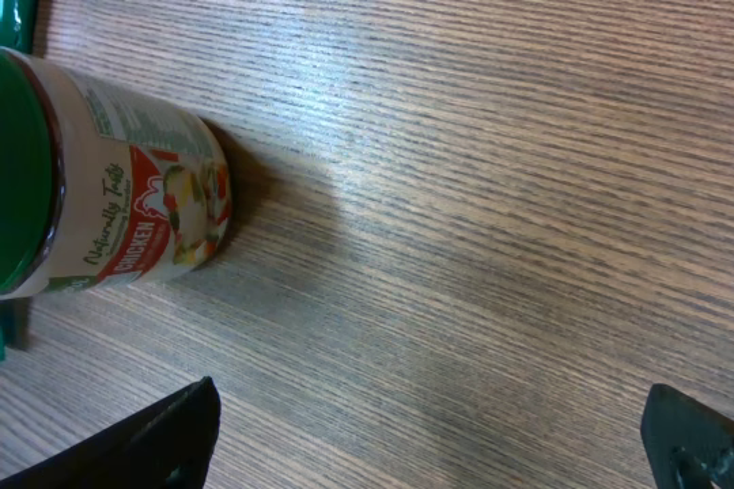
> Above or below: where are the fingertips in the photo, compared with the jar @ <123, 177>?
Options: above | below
below
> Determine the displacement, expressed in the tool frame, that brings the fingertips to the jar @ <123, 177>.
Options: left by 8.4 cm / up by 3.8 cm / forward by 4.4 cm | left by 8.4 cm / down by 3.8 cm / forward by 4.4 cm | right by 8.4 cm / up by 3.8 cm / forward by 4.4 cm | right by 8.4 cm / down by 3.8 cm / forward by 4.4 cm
left by 8.4 cm / up by 3.8 cm / forward by 4.4 cm
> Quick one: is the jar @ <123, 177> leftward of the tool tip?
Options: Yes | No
Yes
